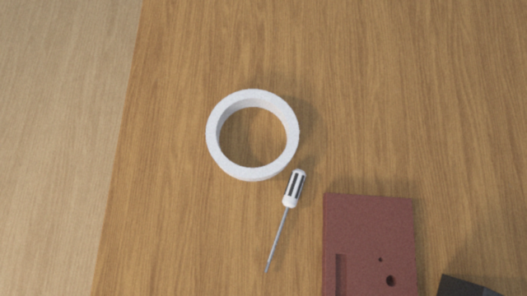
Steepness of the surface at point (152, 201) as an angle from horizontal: 0 deg
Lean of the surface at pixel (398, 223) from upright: 90 deg
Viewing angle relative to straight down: 14 deg
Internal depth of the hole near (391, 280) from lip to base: 1 cm
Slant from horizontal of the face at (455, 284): 90 deg
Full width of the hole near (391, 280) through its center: 1 cm
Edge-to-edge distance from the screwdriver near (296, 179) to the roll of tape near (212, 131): 1 cm
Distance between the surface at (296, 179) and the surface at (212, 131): 10 cm
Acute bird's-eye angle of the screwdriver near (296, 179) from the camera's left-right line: 70 deg
